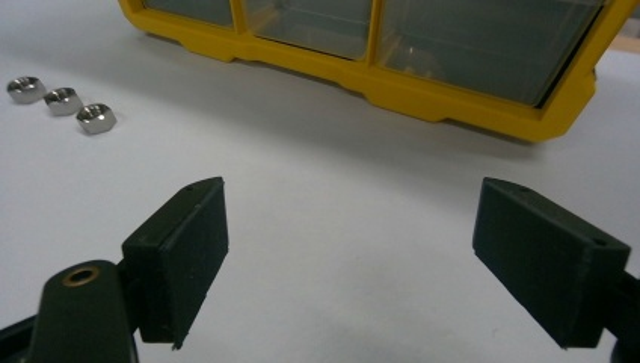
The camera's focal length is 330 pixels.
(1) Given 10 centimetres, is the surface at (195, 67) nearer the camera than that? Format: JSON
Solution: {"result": false}
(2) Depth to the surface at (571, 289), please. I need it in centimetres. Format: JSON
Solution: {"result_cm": 6.8}
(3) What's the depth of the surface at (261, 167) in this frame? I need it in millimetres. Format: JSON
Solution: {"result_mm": 213}
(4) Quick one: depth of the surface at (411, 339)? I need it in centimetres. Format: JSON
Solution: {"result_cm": 14.6}
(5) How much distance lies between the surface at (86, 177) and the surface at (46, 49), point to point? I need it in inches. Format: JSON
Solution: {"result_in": 8.2}
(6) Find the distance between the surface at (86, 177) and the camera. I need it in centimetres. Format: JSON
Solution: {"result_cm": 20.7}
